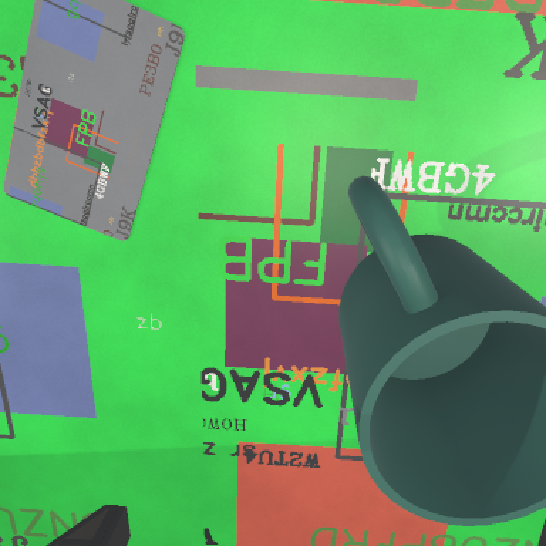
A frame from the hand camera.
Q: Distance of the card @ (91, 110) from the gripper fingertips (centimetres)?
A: Around 17.9 centimetres to the card @ (91, 110).
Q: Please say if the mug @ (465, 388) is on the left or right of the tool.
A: Pretty sure it's right.
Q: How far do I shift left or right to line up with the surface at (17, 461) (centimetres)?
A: 15.9 centimetres to the left or so.
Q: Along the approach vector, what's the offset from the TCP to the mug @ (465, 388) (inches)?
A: Roughly 3.8 inches.
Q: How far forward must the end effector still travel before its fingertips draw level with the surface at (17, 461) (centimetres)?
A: Roughly 12.4 centimetres ahead of the tips.
